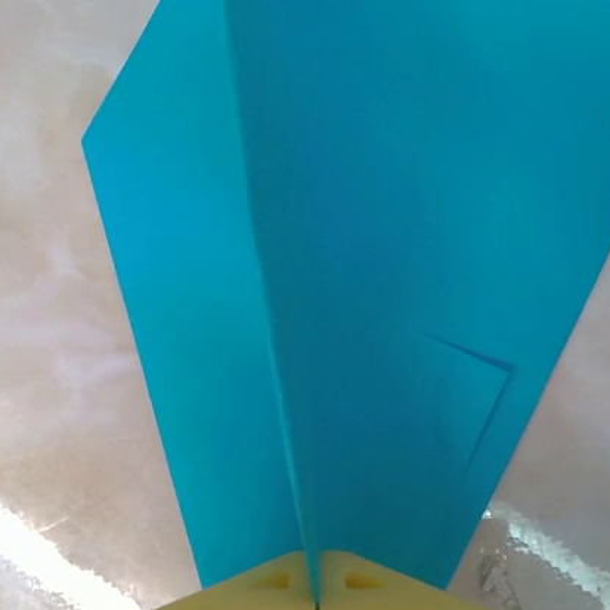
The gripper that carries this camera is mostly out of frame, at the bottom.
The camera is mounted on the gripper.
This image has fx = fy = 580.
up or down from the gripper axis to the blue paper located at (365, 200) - up
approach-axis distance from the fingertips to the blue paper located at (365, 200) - 3.6 cm
